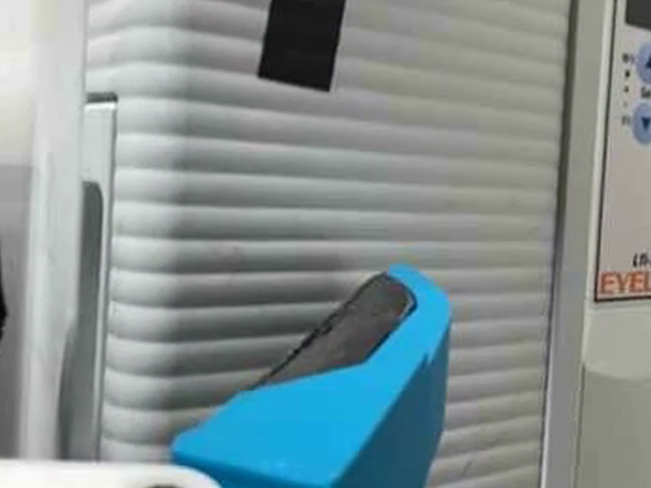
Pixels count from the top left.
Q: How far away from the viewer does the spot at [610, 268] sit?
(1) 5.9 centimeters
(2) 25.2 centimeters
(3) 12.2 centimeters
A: (2)
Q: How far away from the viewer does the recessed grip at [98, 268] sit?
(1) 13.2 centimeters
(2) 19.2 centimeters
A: (2)
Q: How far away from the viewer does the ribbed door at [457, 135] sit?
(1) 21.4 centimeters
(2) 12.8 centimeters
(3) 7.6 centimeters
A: (1)
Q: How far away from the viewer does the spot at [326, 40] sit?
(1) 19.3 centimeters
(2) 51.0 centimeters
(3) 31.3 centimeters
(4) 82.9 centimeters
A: (1)
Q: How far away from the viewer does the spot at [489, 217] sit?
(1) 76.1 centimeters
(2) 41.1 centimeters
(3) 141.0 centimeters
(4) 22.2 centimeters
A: (4)
